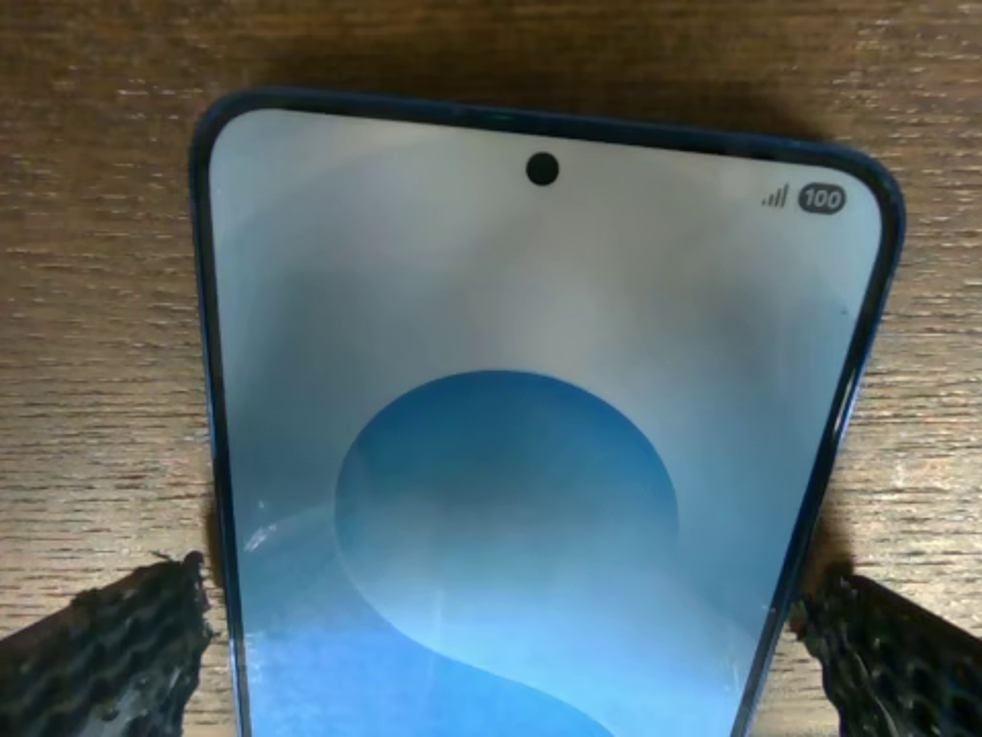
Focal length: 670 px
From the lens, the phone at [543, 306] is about 2.9 inches away.
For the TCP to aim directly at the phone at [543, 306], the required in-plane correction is 0.1 inches to the right and 1.8 inches up.
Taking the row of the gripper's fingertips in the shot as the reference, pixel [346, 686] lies below it.
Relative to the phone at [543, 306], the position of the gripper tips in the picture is lower.
